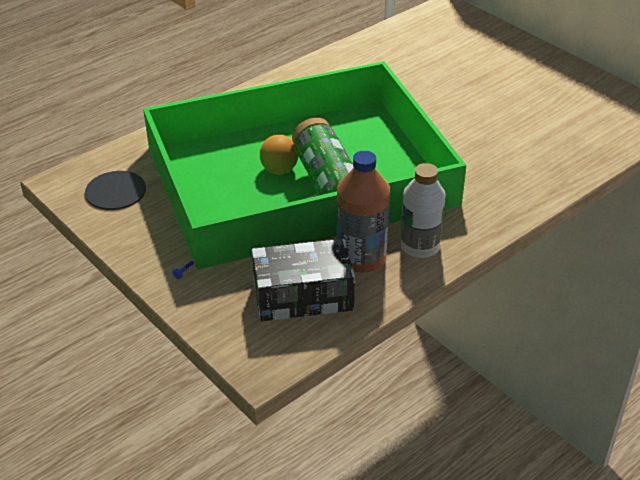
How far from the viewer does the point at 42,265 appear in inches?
108.67

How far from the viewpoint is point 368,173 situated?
50.26 inches

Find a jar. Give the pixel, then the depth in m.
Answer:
[321, 154], 1.425 m

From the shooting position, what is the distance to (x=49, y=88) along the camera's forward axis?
3433 millimetres

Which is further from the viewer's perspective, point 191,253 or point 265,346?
point 191,253

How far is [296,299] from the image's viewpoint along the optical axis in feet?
4.182

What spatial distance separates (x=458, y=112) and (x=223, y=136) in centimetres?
38.9

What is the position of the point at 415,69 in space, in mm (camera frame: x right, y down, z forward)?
(167, -299, 1751)

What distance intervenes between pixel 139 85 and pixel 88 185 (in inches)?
79.39

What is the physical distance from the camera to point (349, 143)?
5.185ft

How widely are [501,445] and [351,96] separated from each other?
1.032 m

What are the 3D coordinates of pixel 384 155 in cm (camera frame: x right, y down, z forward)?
(10.0, -13.2, 155.6)

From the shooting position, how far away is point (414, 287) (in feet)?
4.392

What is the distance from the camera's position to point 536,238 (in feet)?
4.748

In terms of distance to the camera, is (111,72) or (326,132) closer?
(326,132)

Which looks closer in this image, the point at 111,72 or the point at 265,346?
the point at 265,346

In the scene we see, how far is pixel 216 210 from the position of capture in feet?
4.778

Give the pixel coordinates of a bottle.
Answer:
(422, 213)

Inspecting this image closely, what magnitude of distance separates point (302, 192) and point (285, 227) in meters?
0.129
